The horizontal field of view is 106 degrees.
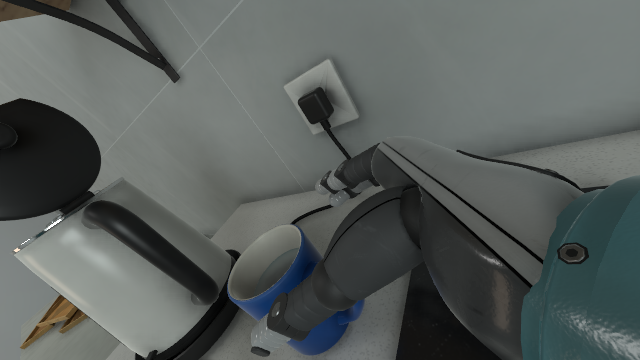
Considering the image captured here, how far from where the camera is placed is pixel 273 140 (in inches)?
17.19

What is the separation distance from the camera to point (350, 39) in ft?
0.912

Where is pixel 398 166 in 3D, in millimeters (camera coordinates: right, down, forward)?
(33, -6, 102)

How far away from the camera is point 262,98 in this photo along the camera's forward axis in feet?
1.263

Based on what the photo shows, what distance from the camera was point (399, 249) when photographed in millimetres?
81

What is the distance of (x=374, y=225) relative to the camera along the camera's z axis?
0.084 meters

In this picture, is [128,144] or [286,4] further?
[128,144]

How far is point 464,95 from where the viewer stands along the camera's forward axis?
26.8cm

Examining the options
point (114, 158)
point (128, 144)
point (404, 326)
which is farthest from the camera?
point (114, 158)

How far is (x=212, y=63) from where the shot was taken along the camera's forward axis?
1.248ft

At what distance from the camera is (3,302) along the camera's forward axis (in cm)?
195.8

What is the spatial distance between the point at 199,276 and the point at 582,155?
0.395 m

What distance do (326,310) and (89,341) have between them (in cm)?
103.7

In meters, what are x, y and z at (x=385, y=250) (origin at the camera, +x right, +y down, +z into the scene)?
(0.022, 0.024, 0.082)

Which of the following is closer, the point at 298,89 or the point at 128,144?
the point at 298,89

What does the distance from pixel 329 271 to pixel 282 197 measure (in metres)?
0.446

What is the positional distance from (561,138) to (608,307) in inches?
12.43

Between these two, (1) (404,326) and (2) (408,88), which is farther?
(2) (408,88)

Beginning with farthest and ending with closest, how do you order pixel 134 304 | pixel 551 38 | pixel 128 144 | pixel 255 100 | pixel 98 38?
pixel 128 144 → pixel 98 38 → pixel 255 100 → pixel 134 304 → pixel 551 38

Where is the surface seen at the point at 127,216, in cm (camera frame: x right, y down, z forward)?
(-17.1, 3.2, 21.7)

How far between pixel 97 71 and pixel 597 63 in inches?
30.98

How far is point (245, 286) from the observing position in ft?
0.741

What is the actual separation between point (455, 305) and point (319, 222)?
0.325 metres
